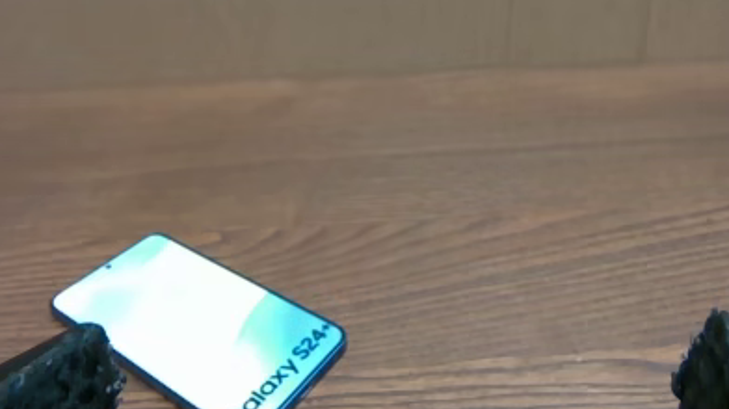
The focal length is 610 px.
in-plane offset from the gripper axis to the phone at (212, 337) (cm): 10.0 left, 15.1 down
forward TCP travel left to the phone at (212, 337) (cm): 16.0
